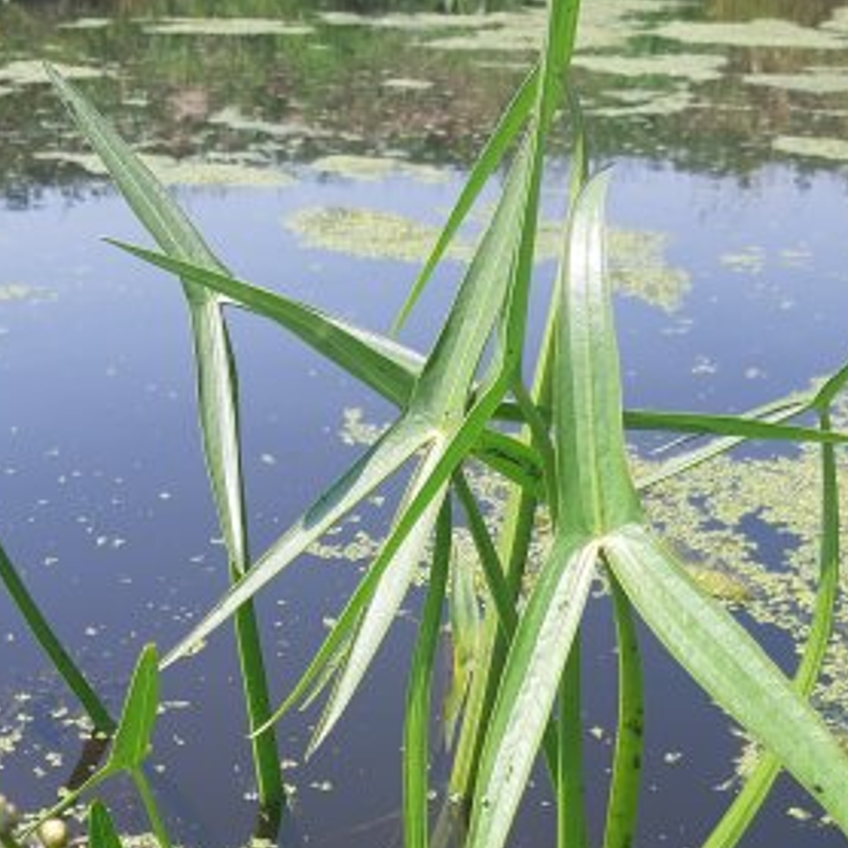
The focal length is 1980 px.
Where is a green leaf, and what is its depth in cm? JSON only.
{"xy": [520, 730], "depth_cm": 66.1}
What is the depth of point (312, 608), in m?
1.433
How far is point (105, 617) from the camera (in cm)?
140.8
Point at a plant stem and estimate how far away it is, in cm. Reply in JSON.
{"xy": [422, 840], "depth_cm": 78.6}
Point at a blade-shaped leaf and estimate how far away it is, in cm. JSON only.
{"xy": [199, 309], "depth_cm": 99.0}
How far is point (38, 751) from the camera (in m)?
1.240
